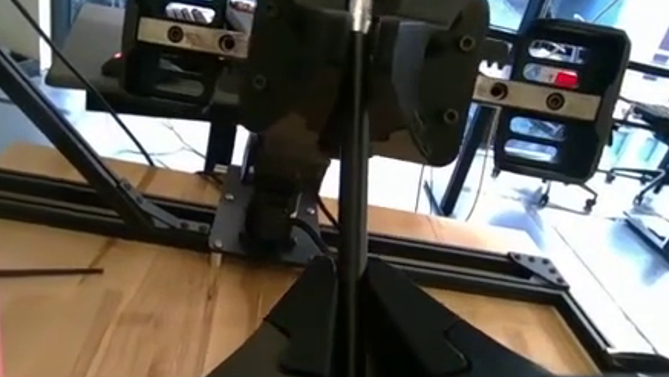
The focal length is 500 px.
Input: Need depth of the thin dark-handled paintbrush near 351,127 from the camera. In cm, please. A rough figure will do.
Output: 11 centimeters
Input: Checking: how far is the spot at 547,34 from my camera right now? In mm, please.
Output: 182 millimeters
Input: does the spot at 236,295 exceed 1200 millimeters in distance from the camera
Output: No
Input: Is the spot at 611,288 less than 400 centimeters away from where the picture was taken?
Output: Yes
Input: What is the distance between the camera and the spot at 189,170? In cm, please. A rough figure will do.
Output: 70 centimeters
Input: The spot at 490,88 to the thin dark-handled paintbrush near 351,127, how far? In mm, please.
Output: 91 millimeters
